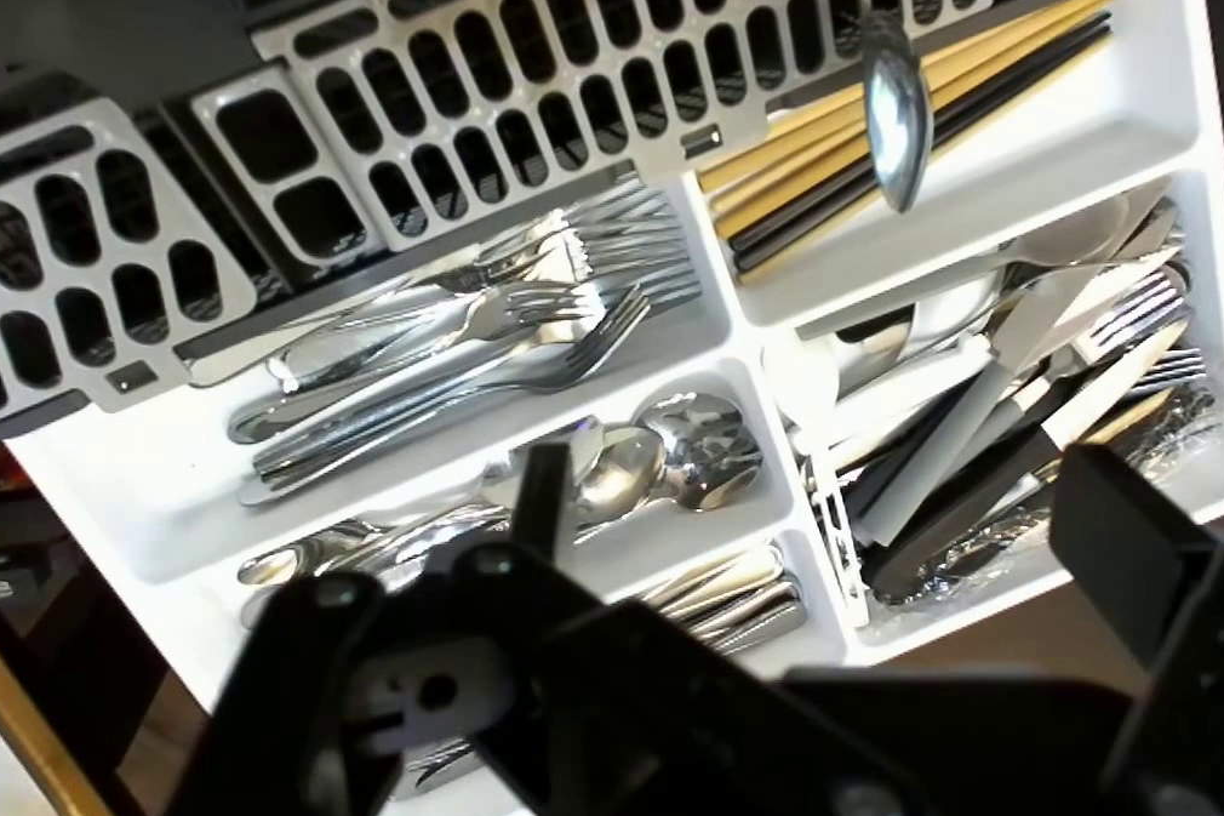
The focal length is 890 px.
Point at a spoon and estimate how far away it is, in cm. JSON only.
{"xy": [896, 109], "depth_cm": 22.3}
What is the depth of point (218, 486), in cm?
39.7
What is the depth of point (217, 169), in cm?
23.4
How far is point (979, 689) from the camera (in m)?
0.094
